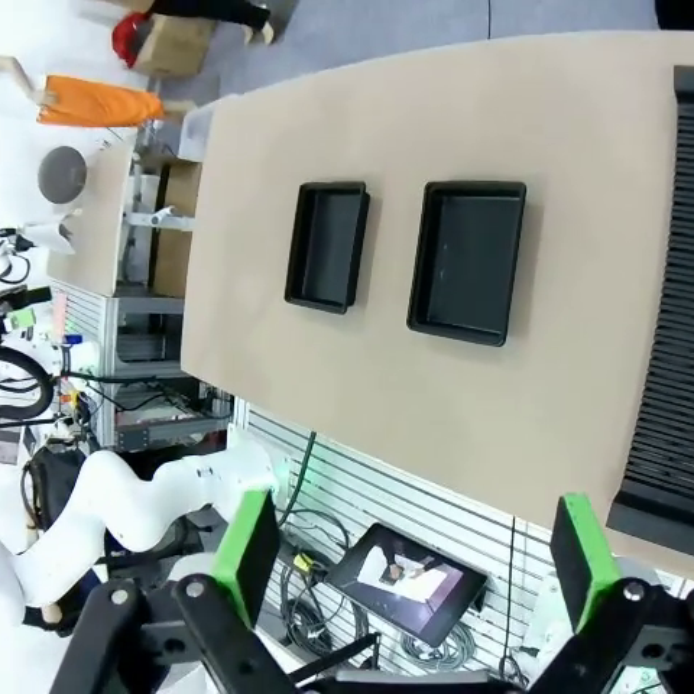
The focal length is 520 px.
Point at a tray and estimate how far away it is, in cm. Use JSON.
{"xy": [472, 217], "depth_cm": 62.3}
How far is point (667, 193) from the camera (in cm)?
47.7
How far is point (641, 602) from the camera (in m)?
0.098
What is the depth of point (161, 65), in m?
2.501
